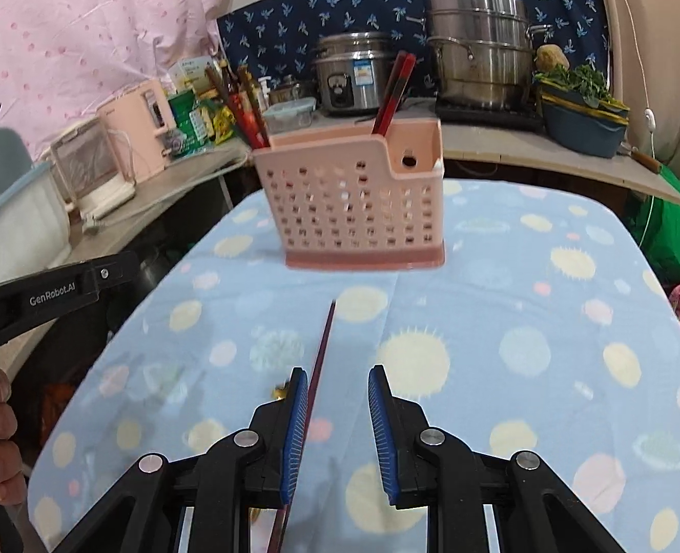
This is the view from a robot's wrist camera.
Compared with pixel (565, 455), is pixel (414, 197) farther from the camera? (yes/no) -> yes
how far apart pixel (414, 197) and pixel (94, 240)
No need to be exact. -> about 21 inches
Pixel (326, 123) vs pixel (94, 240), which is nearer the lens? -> pixel (94, 240)
